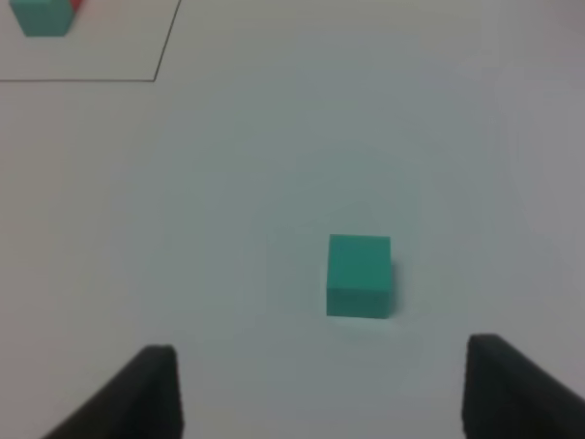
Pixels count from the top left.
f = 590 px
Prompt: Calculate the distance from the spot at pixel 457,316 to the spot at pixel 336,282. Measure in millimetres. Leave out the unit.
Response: 87

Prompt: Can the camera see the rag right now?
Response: No.

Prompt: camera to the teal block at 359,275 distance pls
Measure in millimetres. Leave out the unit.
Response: 369

